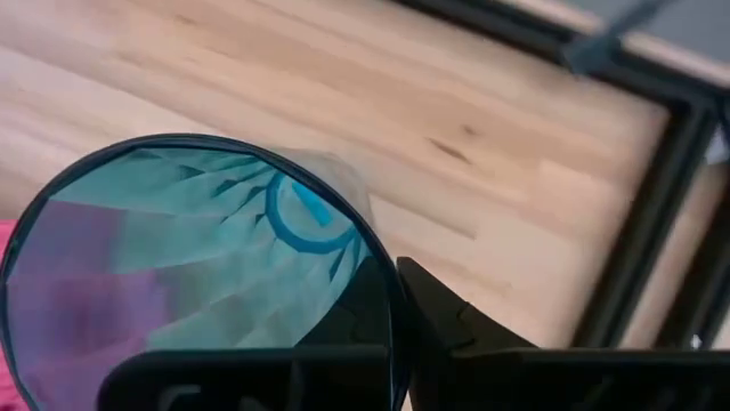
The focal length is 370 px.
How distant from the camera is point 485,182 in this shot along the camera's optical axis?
0.881 ft

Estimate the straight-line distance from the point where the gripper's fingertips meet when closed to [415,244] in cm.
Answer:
16.5

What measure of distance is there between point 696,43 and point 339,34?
9.88 inches

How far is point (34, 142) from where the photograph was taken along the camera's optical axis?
0.281 m

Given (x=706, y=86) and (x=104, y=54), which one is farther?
(x=104, y=54)

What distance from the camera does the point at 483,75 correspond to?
0.873ft

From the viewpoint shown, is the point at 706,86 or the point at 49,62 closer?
the point at 706,86

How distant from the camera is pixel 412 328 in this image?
82mm

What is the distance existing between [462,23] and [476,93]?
50mm

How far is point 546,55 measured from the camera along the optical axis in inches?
10.24

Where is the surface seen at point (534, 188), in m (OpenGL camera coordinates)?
(0.126, 0.014, -0.267)

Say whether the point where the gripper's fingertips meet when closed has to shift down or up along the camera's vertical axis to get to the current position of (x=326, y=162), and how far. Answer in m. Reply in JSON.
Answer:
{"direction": "up", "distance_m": 0.052}

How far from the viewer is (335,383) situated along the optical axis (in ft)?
0.116

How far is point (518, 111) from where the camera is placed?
10.47 inches

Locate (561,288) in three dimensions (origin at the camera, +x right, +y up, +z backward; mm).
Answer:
(147, -58, -269)

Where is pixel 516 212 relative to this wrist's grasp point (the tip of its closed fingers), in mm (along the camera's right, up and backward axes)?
(102, 16, -159)

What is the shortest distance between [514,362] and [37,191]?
362 millimetres

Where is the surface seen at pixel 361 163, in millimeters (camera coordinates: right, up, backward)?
(-1, 33, -271)

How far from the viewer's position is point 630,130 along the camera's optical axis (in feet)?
0.865

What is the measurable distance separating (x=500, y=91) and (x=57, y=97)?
333 mm

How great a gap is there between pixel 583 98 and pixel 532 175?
2.59 inches

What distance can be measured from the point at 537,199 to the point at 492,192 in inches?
1.32

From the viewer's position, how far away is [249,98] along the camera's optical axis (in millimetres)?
273

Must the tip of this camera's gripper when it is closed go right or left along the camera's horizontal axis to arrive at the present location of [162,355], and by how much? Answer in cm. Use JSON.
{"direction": "left", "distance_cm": 2.9}
